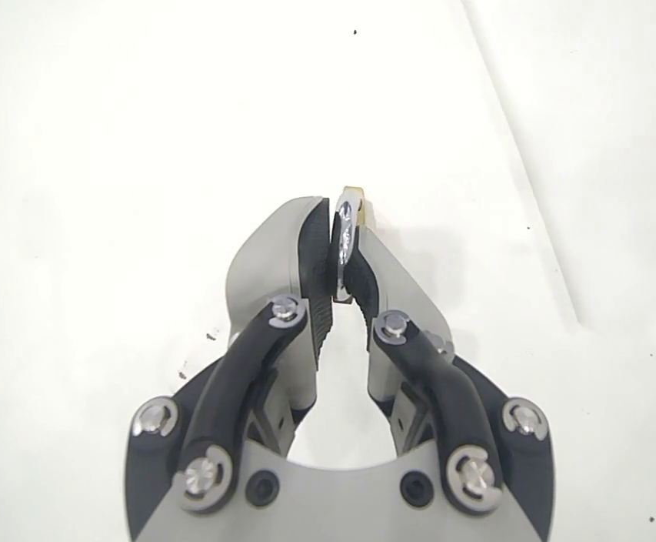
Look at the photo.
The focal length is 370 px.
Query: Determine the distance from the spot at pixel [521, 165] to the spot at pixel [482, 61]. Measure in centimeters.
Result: Roughly 5.1 cm.
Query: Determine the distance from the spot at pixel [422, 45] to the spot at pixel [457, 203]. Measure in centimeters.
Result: Roughly 7.6 cm.
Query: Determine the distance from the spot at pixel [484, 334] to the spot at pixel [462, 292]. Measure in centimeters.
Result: Roughly 2.2 cm.
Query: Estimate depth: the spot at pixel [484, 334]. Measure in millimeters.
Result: Roughly 168 mm.
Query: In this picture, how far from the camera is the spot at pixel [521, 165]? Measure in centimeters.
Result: Roughly 15.8 cm.
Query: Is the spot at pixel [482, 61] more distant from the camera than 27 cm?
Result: Nope.
